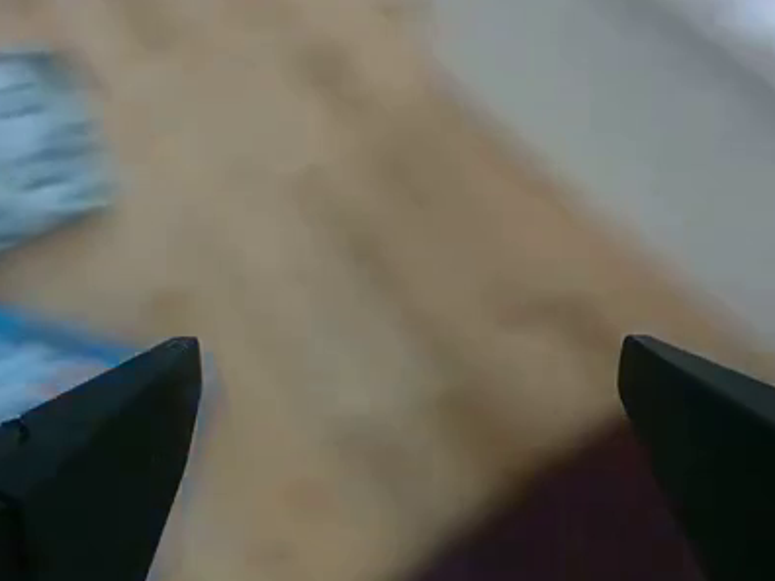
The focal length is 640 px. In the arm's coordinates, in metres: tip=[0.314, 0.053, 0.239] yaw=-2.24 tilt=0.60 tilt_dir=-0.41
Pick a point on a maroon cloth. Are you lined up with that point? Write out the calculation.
Maroon cloth: at (580, 552)
Going straight down, the gripper lands at: (468, 397)
Gap right in the picture ≈ 0.048 m
Gap up in the picture ≈ -0.067 m
Picture right, in the arm's axes = (cos(yaw), sin(yaw)) = (cos(-2.24), sin(-2.24)) = (-0.620, -0.784)
Picture up, in the arm's axes = (-sin(yaw), cos(yaw)) = (0.784, -0.620)
Move = gap right * picture right + gap up * picture up = 0.048 * (-0.620, -0.784) + (-0.067) * (0.784, -0.620) = (-0.082, 0.004) m
Target = tip + move = (0.314, 0.053) + (-0.082, 0.004) = (0.232, 0.057) m
Distance to move = sqrt((-0.082)^2 + 0.004^2) = 0.082 m
Lined up (within 0.02 m)? 0.082 >= 0.02, so no
